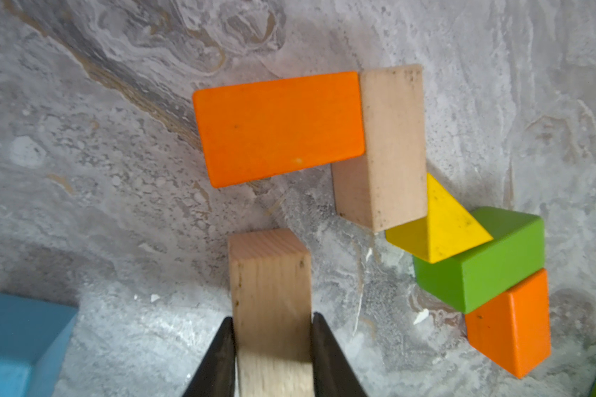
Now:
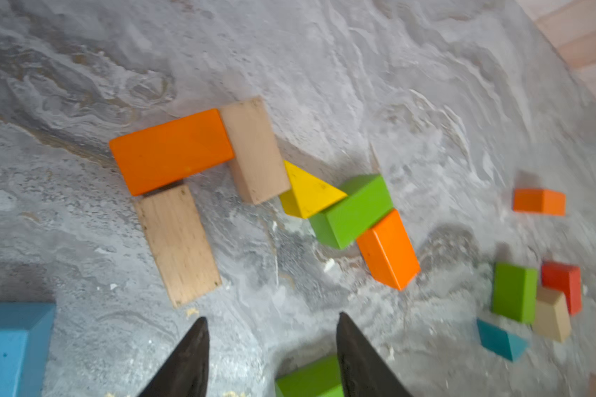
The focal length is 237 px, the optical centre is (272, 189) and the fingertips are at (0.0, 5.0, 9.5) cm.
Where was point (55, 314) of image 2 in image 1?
[77, 322]
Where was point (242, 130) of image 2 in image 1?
[384, 115]
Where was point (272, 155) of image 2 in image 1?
[415, 162]
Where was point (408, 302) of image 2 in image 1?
[498, 378]
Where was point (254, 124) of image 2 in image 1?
[404, 109]
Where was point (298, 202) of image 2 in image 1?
[429, 238]
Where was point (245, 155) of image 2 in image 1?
[380, 155]
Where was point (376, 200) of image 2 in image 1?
[527, 254]
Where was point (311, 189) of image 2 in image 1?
[452, 223]
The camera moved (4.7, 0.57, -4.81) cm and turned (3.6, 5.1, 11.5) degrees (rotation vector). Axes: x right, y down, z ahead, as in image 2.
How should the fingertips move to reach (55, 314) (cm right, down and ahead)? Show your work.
Same point in image 1: (77, 322)
Lens distortion: small
With the camera's turn undone = (77, 322) rotated by (-3.6, -5.1, -11.5) degrees = (66, 398)
Disparity in y = 398 - 314 = 84 px
Pixels from centre = 398 - 189 = 209 px
Depth = (focal length * move down - pixels from centre * move ahead) / disparity = (237 * 0.57 - 209 * (-4.81)) / 84 = (135.09 - (-1005.29)) / 84 = 1140.38 / 84 = 13.6 cm
Right of the camera: about -12.5 cm
Down from the camera: about 6.7 cm
From the fingertips = (right, down, depth) - fingertips = (-12.5, 6.7, 13.6) - (0.0, 5.0, 9.5) = (-12.5, 1.7, 4.1) cm
Would closing now pinch that exact spot? no
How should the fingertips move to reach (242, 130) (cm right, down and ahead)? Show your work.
Same point in image 1: (384, 115)
Lens distortion: small
With the camera's turn undone = (384, 115) rotated by (-3.6, -5.1, -11.5) degrees = (343, 116)
Disparity in x = 343 - 242 = 101 px
Pixels from centre = 343 - 272 = 71 px
Depth = (focal length * move right - pixels from centre * move ahead) / disparity = (237 * 4.7 - 71 * (-4.81)) / 101 = (1113.9 - (-341.51)) / 101 = 1455.41 / 101 = 14.4 cm
Right of the camera: about -1.9 cm
Down from the camera: about -3.4 cm
From the fingertips = (right, down, depth) - fingertips = (-1.9, -3.4, 14.4) - (0.0, 5.0, 9.5) = (-1.9, -8.4, 4.9) cm
Would closing now pinch that exact spot? no
